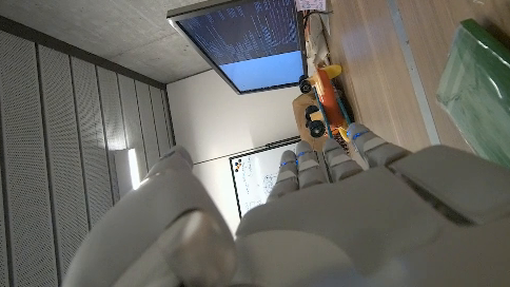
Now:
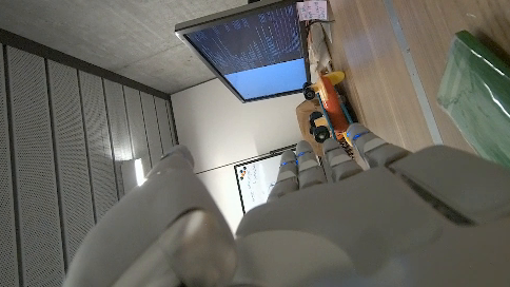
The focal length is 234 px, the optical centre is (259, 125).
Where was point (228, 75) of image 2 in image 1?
[223, 65]
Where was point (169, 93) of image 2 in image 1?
[164, 83]
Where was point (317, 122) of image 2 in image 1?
[313, 117]
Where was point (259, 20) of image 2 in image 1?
[255, 9]
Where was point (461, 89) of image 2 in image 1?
[463, 85]
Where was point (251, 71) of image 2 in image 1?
[247, 62]
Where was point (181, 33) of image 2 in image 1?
[174, 19]
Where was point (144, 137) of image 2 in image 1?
[139, 129]
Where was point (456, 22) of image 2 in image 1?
[462, 11]
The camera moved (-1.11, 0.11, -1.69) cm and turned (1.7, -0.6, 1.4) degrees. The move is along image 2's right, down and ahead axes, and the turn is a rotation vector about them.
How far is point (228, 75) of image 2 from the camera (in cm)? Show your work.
In image 1: (223, 65)
Lens distortion: small, but non-square pixels can throw off triangulation
Estimated depth ≈ 94.8 cm
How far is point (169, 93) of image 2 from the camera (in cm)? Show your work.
In image 1: (164, 83)
Lens distortion: small
With the camera's turn undone = (164, 83) rotated by (-1.7, 0.6, -1.4) degrees = (166, 93)
Parallax in x = 166 − 169 = -3 px, too small to triangulate
Estimated depth ≈ 254.3 cm
